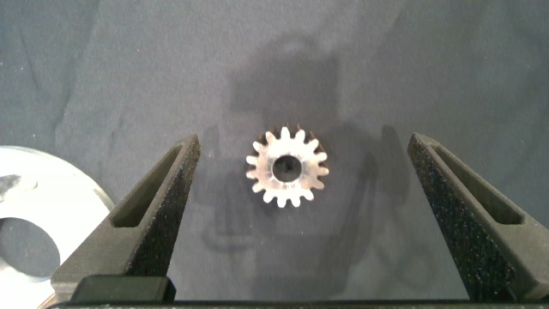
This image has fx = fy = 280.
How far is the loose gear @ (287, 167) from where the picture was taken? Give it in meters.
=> Looks like 0.167 m.
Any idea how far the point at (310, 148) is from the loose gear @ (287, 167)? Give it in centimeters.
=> My estimate is 2.1 cm.
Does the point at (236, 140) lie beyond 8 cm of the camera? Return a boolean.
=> True
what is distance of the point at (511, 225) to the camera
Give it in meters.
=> It's about 0.076 m away.
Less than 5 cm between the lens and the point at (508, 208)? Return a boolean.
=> False
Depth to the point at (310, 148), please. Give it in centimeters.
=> It's 15.4 cm away.
